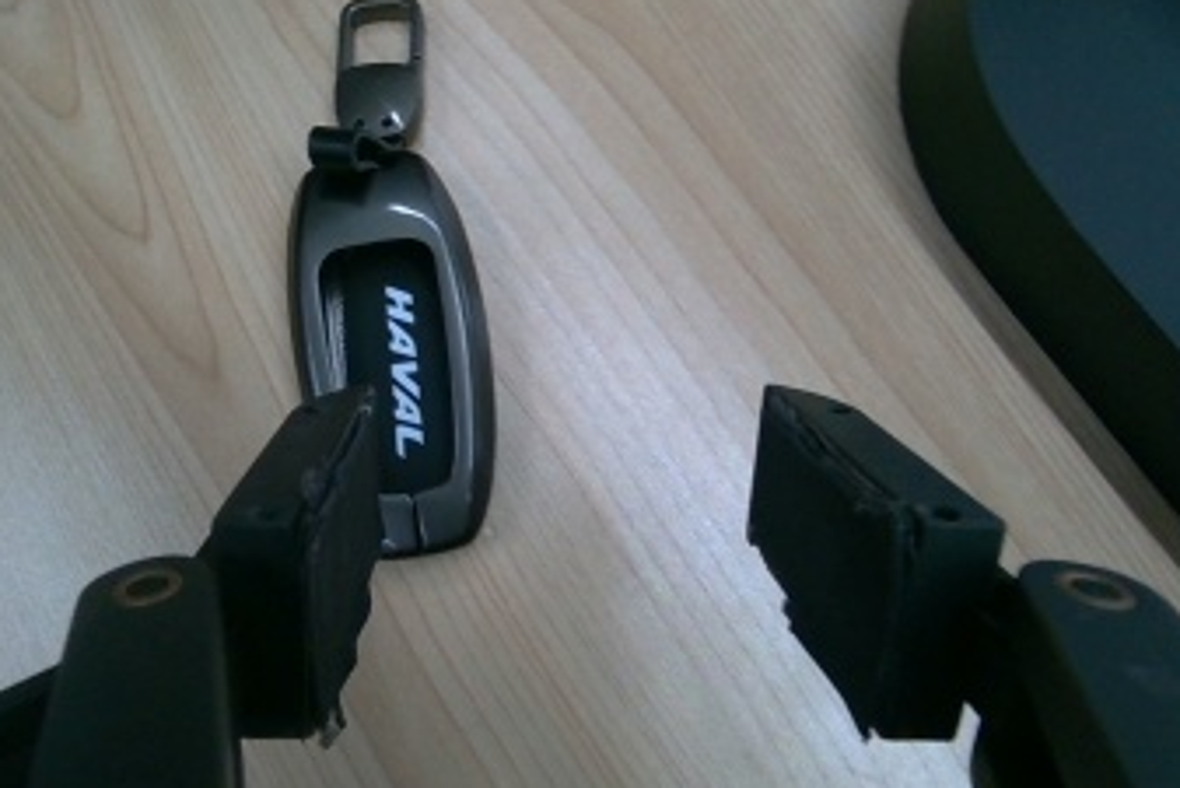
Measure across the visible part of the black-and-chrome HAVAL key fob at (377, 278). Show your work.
Physical size ≈ 3.8 cm
Edge pixels: (293, 290), (469, 265)
Apparent size = √((469 - 293)² + (290 - 265)²) = 178 px
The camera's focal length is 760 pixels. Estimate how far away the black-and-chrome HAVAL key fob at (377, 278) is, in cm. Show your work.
Depth = focal length · physical size / apparent size = 760 · 3.8 / 178 = 16.2 cm
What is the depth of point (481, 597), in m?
0.17
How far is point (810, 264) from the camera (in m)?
0.18
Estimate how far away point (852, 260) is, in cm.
18.1
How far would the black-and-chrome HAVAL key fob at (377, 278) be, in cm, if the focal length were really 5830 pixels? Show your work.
Depth = focal length · physical size / apparent size = 5830 · 3.8 / 178 = 124.5 cm
